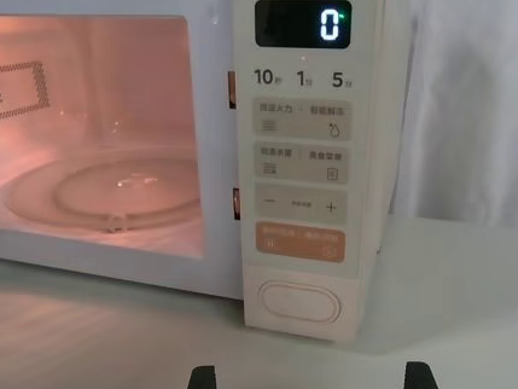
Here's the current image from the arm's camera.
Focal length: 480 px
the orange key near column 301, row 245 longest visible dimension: 5.9 cm
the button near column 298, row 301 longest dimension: 5.6 cm
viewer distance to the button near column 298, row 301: 32.6 cm
